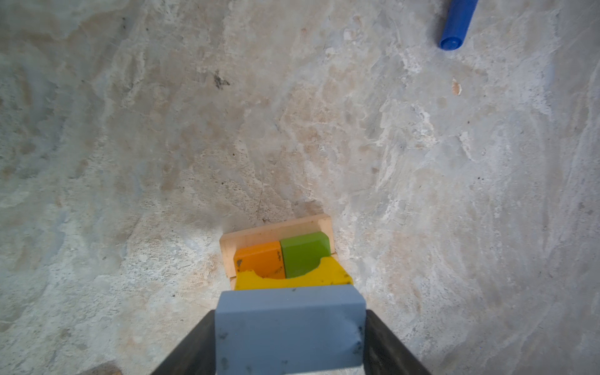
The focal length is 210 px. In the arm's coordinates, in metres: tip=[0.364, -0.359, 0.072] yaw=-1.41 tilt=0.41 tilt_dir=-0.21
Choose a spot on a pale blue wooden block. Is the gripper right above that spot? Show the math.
Pale blue wooden block: pixel (289, 334)
Spot straight below the gripper: (287, 321)
Offset right in the picture ≈ -0.001 m
Offset up in the picture ≈ 0.001 m
Picture right, in the arm's axes = (cos(yaw), sin(yaw)) = (cos(-1.41), sin(-1.41)) = (0.160, -0.987)
Picture up, in the arm's axes = (-sin(yaw), cos(yaw)) = (0.987, 0.160)
Move = offset right · picture right + offset up · picture up = -0.001 · (0.160, -0.987) + 0.001 · (0.987, 0.160) = (0.001, 0.001) m
Goal = tip + move = (0.364, -0.359) + (0.001, 0.001) = (0.365, -0.358) m
Length of the move = √(0.001² + 0.001²) = 0.001 m
Lined up (within 0.02 m)? 0.001 < 0.02, so yes
